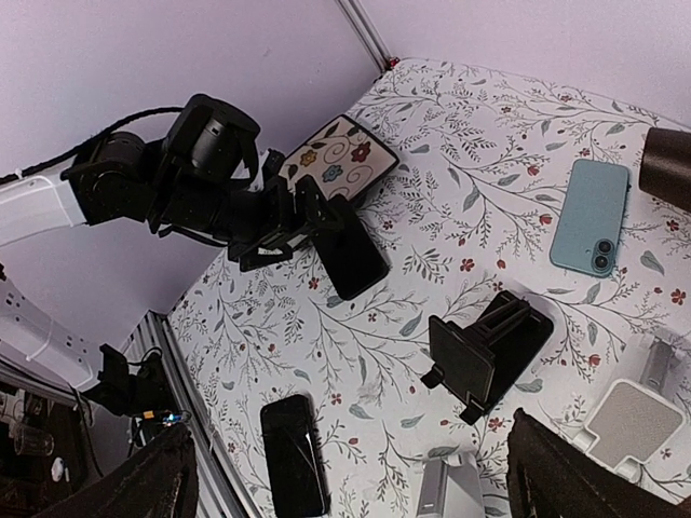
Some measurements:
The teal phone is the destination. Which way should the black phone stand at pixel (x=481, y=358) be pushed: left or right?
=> right
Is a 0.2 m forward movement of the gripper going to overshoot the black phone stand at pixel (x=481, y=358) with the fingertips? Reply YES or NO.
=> YES
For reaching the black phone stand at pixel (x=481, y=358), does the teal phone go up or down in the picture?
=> down
